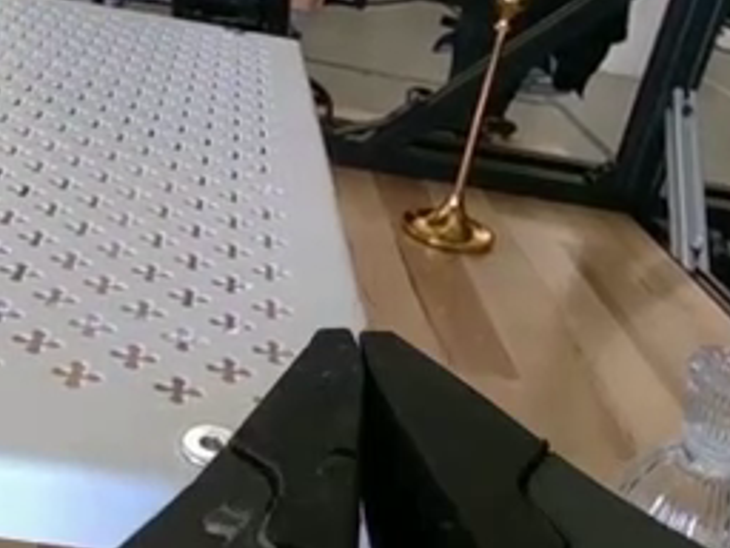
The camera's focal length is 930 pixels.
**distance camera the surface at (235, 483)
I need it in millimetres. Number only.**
70

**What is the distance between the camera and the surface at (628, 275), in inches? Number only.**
25.5

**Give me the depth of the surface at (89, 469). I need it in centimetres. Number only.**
11.9

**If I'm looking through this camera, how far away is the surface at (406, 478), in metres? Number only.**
0.082

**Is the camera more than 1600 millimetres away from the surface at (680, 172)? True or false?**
false

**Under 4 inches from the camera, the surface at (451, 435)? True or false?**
true

